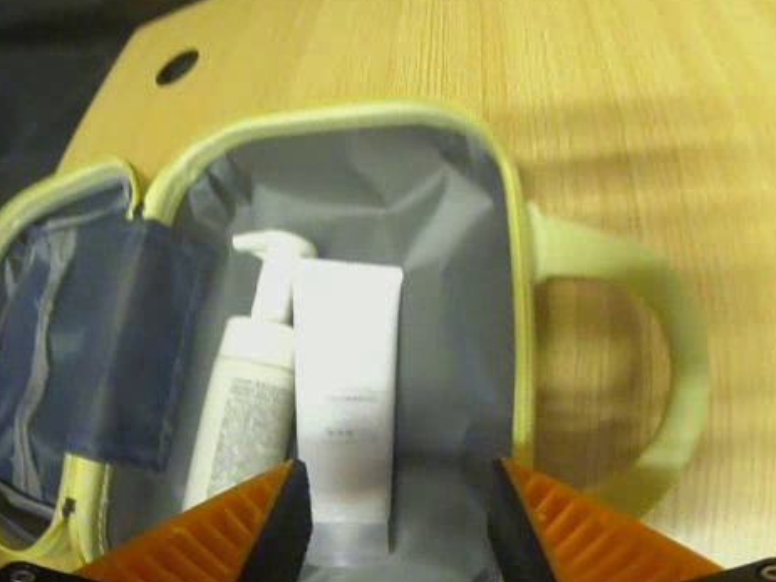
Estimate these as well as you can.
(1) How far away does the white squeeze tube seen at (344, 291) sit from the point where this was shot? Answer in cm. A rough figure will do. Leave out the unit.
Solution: 27
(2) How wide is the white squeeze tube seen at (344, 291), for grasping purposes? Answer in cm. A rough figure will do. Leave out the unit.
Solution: 4
